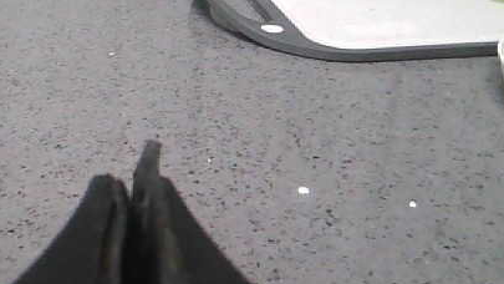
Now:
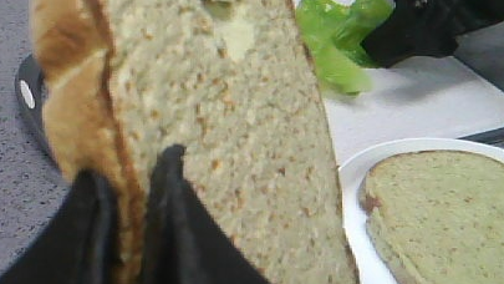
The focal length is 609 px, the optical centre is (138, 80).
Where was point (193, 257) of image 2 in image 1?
on the gripper
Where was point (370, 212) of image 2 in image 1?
out of view
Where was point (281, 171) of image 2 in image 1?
out of view
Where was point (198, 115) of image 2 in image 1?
out of view
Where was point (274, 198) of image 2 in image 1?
out of view
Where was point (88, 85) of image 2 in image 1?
out of view
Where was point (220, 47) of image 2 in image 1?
out of view
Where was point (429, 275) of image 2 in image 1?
out of view
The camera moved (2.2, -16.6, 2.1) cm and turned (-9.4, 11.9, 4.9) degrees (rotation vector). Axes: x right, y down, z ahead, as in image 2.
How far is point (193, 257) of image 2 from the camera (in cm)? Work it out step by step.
Match in image 1: it moves with the camera, so can't triangulate
Estimated depth ≈ 8.6 cm
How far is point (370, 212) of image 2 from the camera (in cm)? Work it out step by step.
Match in image 1: out of view, so can't triangulate
Estimated depth ≈ 36.0 cm
